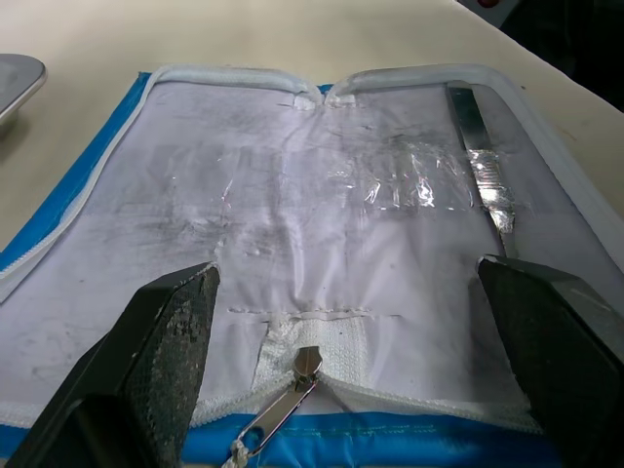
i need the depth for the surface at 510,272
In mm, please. 83mm.
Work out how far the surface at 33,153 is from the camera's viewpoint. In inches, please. Somewhere near 6.7in.
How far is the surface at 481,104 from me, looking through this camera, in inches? Roughly 6.4in.
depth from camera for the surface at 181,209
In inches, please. I'd say 5.0in.
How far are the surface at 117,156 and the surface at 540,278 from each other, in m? Just about 0.152m.
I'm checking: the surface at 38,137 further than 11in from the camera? no
